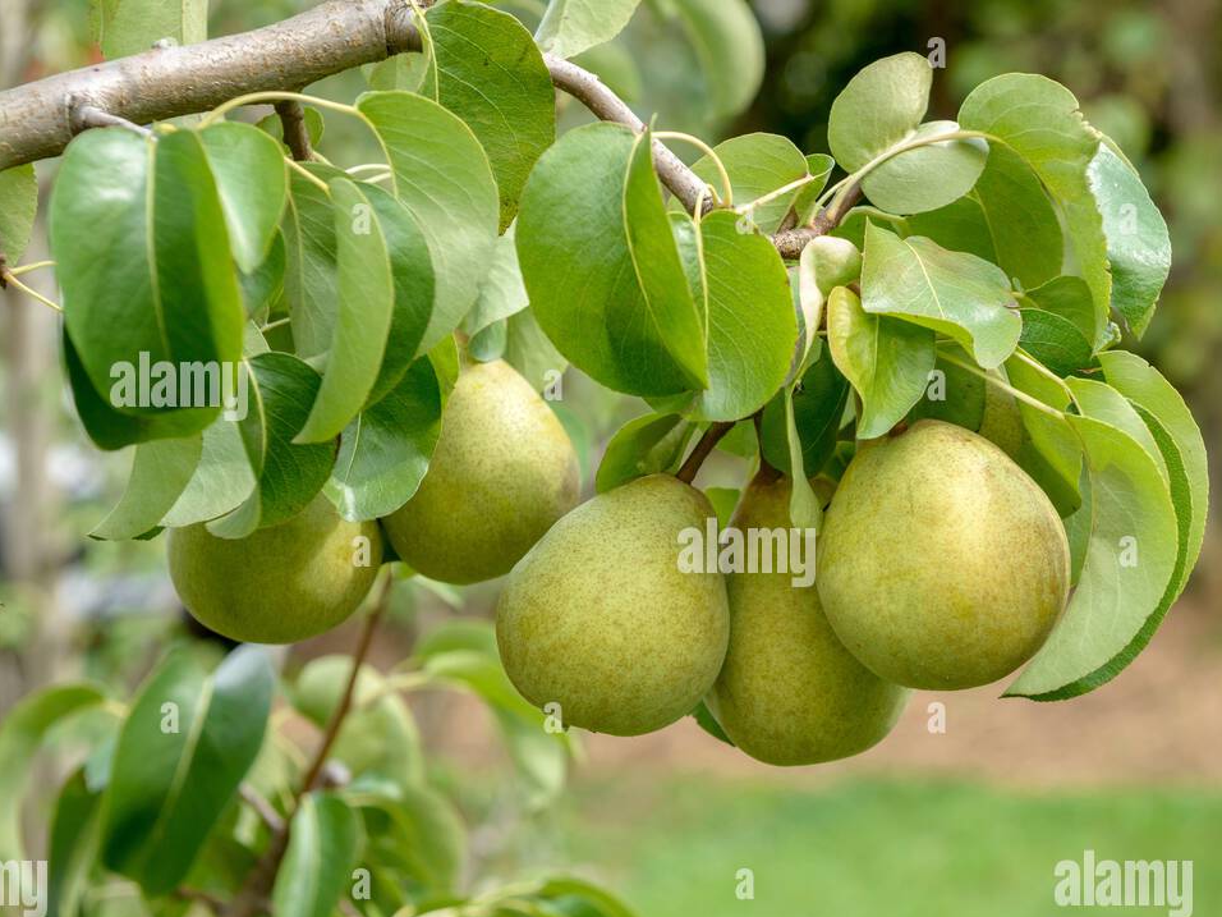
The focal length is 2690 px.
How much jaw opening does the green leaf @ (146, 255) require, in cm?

Approximately 4.4 cm.

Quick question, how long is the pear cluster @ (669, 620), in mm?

272 mm end to end.

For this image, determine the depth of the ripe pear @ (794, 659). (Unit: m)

0.817 m.

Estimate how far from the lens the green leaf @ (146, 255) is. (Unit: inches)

It's 28.2 in away.

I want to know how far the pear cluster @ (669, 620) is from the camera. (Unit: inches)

About 31.4 in from the camera.

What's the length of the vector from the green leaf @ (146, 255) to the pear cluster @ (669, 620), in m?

Best guess: 0.187 m.

